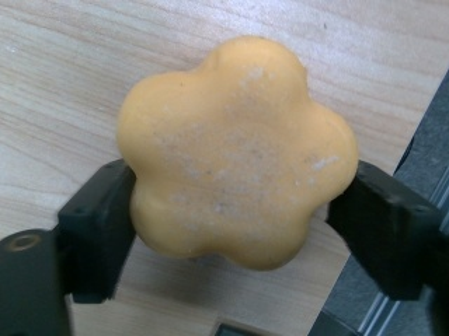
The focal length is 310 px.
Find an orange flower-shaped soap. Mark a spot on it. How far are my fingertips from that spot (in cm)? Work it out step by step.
Where the fingertips would meet: at (242, 185), depth ≈ 11.2 cm
Orange flower-shaped soap: at (237, 150), depth ≈ 6.9 cm
Forward = object depth - fingertip depth = 6.9 - 11.2 = -4.3 cm
Right of the fingertips ≈ -0.4 cm
Down from the fingertips ≈ -1.0 cm
Distance = √(forward² + right² + down²) = √((-4.3)² + (-0.4)² + (-1.0)²) = 4.4 cm
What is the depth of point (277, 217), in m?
0.071
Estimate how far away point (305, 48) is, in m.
0.099
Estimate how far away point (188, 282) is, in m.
0.121
